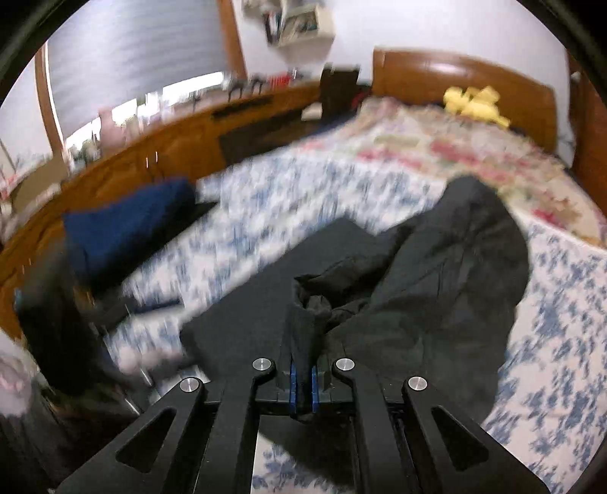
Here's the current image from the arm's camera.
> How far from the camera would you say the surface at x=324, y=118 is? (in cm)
112.7cm
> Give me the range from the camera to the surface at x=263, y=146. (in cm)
120.6cm
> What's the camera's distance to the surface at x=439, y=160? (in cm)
66.4cm
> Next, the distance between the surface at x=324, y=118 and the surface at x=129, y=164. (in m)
1.018m
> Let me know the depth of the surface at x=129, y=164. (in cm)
76.7cm
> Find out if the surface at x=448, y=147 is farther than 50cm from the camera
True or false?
true
